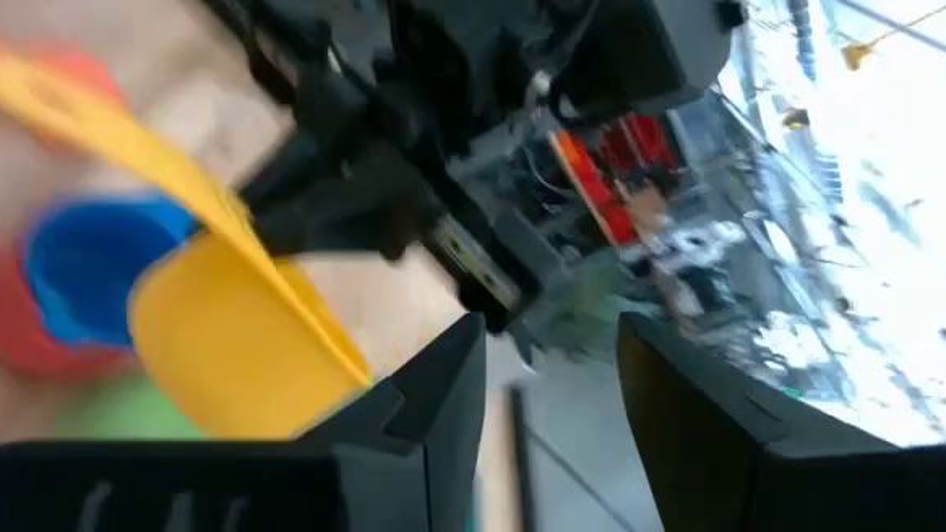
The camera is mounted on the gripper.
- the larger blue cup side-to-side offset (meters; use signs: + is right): -0.218
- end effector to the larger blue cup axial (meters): 0.158
